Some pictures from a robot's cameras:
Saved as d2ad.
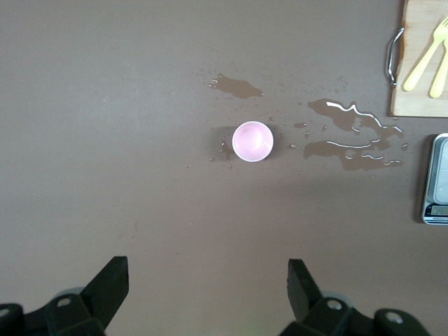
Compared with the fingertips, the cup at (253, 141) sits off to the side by 6.3 cm to the right.
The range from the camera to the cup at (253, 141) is 53.9 cm.
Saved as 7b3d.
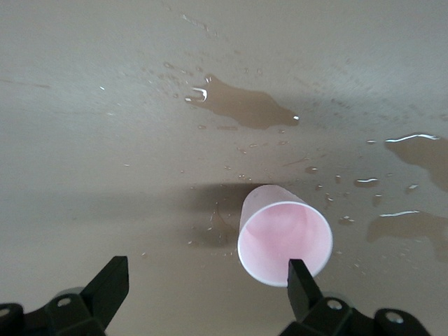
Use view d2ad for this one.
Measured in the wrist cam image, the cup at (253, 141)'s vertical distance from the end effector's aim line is 8.8 cm up.
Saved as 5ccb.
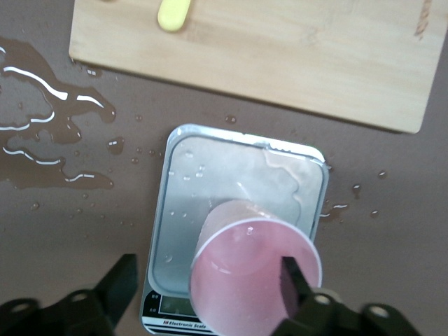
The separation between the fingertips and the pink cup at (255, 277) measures 6.2 cm.
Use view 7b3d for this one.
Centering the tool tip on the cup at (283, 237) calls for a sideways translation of 7.2 cm to the right.
